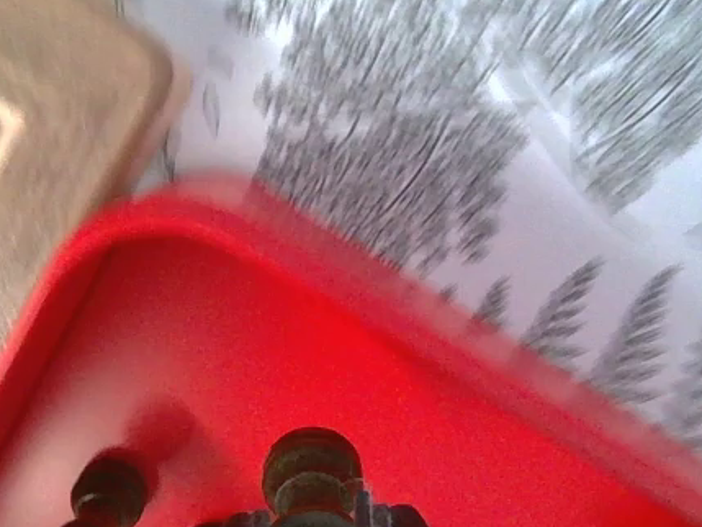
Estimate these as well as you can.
sensor-to-point 447,398 distance: 16.1cm
point 675,149 depth from viewpoint: 15.8cm
depth of point 697,436: 17.1cm
viewer distance to point 315,455: 11.1cm
point 156,249 depth estimate: 14.9cm
sensor-to-point 372,378 distance: 15.9cm
est. distance point 511,328 to point 697,436: 5.4cm
